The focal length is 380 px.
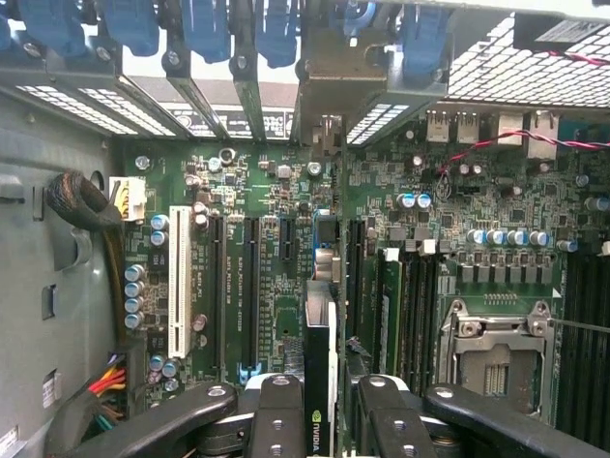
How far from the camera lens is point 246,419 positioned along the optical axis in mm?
90

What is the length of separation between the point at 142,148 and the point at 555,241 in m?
0.260

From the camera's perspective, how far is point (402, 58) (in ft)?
0.377

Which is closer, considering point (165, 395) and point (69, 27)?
point (69, 27)

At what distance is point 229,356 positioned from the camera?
22.9cm

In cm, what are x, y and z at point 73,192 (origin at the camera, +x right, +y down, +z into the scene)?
(-9.8, -1.6, 16.0)

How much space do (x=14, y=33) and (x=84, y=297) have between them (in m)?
0.128

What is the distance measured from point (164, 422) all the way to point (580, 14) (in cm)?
12.7

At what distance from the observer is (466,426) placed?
88 mm

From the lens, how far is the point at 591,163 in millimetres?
240

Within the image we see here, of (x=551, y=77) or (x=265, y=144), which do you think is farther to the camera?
(x=265, y=144)

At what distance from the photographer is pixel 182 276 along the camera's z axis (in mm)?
214

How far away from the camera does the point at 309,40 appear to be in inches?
4.40

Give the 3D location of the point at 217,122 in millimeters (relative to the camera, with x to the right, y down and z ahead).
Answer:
(-42, -50, 180)

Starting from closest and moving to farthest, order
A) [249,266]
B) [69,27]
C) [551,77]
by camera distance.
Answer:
[69,27], [551,77], [249,266]

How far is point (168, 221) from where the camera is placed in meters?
0.222

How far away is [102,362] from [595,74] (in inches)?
10.80
